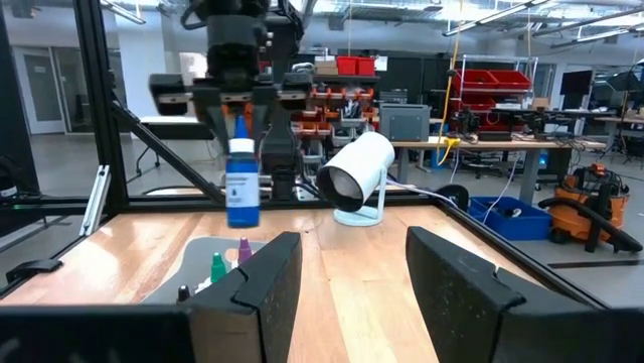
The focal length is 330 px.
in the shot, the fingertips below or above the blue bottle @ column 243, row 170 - Below.
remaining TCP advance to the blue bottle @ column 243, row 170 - 21.4 cm.
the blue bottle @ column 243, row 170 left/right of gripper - Left.
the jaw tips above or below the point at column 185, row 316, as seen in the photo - Above.
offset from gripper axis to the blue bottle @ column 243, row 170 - 9.2 cm to the left and 4.8 cm down.
